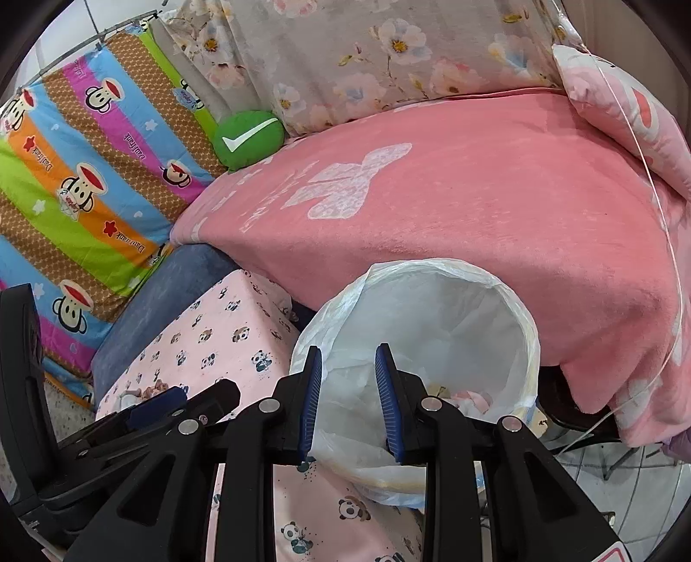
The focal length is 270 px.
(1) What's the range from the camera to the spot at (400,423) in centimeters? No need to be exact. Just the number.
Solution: 8
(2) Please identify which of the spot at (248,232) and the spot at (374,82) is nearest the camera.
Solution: spot at (248,232)
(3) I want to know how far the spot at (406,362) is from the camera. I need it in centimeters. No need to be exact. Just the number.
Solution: 43
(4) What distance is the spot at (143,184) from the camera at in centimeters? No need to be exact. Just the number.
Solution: 79
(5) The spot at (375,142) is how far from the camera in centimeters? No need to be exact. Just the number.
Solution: 57
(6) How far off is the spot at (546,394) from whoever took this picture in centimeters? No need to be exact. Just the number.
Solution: 37
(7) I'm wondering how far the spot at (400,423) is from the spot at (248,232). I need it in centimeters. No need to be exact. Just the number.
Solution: 54
